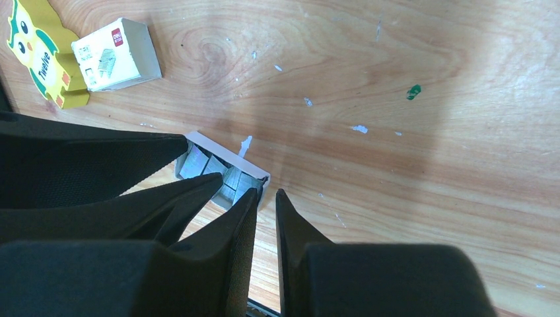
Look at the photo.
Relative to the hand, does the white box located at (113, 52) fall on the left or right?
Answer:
left
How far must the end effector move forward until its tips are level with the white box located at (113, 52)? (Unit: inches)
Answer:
about 2.6 inches
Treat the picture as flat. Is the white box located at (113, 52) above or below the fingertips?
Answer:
above
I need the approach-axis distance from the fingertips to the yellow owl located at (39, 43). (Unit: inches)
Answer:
about 4.0 inches
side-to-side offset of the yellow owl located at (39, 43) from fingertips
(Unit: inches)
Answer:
left by 6.2 inches
